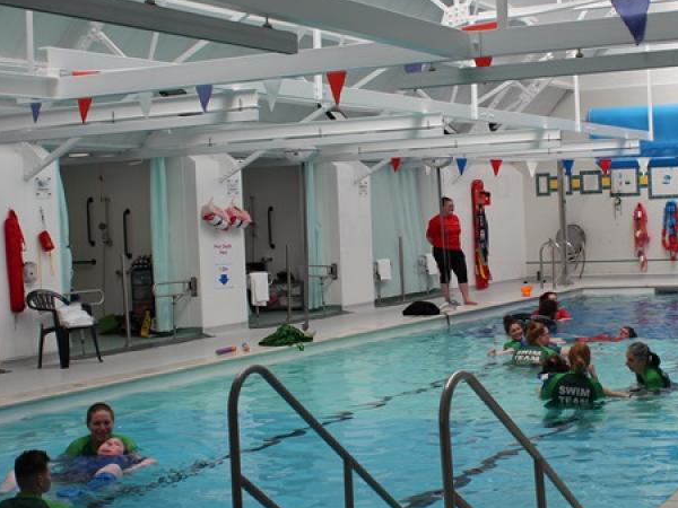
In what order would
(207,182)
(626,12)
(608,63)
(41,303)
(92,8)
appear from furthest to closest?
(207,182) > (41,303) > (608,63) > (626,12) > (92,8)

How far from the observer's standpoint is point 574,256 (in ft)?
78.9

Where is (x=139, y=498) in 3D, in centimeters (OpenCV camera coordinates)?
(-125, 155, 757)

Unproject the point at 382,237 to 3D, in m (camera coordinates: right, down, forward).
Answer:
(0.77, -0.29, 20.42)

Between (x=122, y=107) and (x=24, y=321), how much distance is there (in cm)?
361

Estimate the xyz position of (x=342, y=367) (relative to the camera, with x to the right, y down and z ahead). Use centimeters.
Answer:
(5, 125, 1293)

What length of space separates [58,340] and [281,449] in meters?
4.68

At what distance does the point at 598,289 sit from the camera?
2057 cm

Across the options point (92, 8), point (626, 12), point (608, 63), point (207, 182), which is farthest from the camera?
point (207, 182)

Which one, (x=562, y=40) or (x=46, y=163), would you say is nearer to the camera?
(x=562, y=40)

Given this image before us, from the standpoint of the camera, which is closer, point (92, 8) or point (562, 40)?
point (92, 8)

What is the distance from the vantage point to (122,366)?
12550 millimetres

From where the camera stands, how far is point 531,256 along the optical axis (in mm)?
25116

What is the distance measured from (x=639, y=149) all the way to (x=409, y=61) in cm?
1202

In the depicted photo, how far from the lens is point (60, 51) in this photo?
891 cm

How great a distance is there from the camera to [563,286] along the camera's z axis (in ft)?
69.0

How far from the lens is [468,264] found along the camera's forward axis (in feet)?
75.3

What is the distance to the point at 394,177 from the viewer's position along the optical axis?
20.6m

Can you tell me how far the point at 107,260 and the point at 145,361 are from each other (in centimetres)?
537

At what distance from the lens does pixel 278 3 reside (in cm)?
532

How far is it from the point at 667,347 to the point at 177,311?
262 inches

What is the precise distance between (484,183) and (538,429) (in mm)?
14846

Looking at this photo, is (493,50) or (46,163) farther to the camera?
(46,163)
